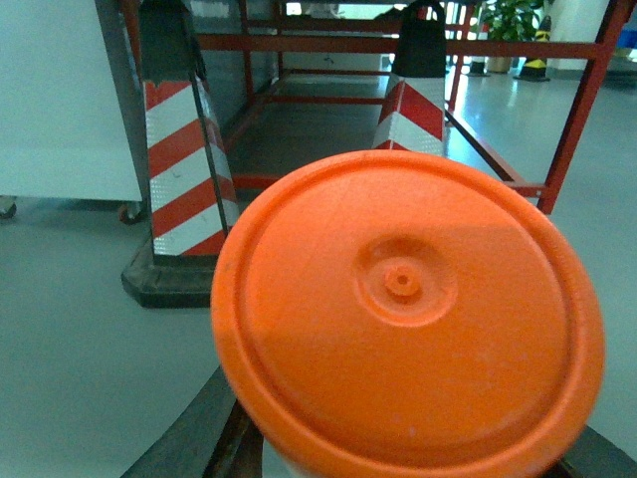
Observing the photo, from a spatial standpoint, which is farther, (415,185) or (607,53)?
(607,53)

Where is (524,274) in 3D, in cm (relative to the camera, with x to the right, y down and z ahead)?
(3.1, 0.4, 6.2)

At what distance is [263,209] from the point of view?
0.210 feet

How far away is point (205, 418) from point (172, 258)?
0.98 m

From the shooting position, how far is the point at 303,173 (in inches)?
2.58

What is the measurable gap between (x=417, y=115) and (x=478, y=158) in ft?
3.93

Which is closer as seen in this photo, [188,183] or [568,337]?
[568,337]

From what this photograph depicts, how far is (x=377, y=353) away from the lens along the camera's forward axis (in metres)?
0.06

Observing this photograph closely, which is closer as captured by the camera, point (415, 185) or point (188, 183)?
point (415, 185)

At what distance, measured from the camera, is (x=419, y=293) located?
6.3cm

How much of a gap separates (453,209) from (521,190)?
1.38 metres

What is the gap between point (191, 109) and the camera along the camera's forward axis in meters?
0.85

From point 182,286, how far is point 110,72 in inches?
24.21

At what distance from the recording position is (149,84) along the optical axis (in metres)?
0.82

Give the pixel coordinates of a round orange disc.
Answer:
(403,320)

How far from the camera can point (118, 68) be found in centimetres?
108.9

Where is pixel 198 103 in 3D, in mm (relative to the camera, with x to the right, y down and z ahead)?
(-274, -311, 856)

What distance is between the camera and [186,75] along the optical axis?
0.83 m
